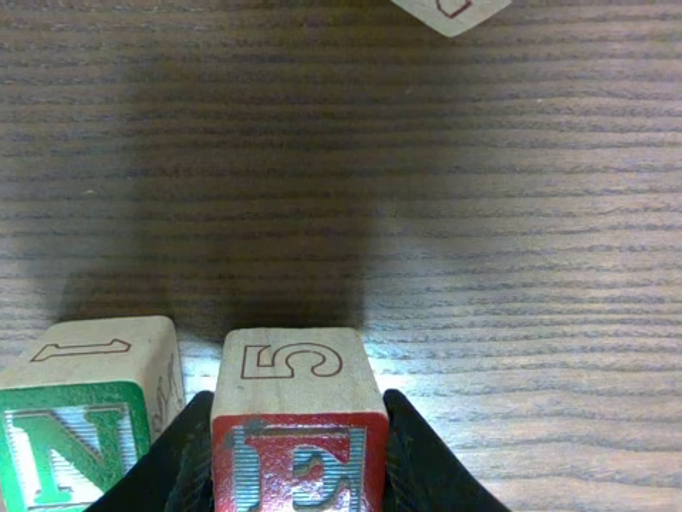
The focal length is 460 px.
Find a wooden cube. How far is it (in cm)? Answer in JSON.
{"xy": [300, 420], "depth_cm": 7.7}
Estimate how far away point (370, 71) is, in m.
0.098
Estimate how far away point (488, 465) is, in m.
0.126
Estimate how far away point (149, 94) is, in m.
0.097
